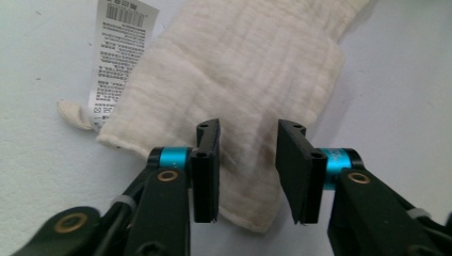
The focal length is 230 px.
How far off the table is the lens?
Around 0.117 m.
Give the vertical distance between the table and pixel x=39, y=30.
Around 0.000 m.
